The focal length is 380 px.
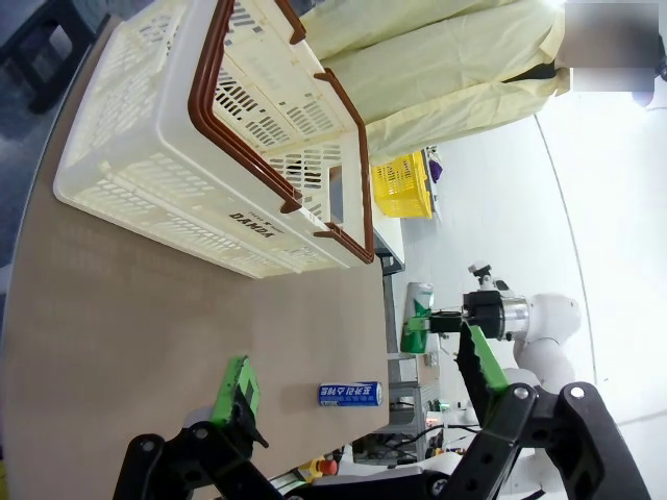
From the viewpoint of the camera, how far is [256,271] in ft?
1.86

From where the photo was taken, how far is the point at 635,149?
354.1 centimetres

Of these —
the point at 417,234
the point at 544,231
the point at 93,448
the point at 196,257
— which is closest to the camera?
the point at 93,448

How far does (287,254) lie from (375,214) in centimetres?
101.7

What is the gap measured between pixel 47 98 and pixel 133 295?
1085mm

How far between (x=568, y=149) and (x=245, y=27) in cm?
485.1

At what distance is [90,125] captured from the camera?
30.1cm

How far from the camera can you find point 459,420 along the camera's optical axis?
99.68 inches

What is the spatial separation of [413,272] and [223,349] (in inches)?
172.26

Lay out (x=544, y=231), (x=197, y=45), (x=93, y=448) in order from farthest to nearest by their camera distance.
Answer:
(x=544, y=231) > (x=93, y=448) > (x=197, y=45)

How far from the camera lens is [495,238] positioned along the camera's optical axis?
14.101 ft

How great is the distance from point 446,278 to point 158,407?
4415 millimetres

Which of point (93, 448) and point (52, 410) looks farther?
point (93, 448)

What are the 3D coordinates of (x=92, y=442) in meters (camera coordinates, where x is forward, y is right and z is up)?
(0.289, -0.242, -0.186)

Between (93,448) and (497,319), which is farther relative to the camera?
(497,319)

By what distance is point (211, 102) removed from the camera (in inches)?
9.21

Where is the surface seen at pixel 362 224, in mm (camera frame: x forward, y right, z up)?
(565, 41, 48)

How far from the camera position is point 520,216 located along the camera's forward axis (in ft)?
13.76

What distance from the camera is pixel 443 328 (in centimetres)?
64.1

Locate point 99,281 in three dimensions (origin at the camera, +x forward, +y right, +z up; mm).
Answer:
(343, -246, -27)

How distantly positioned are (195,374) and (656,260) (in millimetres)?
4798

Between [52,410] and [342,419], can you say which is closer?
[52,410]

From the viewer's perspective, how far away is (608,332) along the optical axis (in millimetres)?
3406
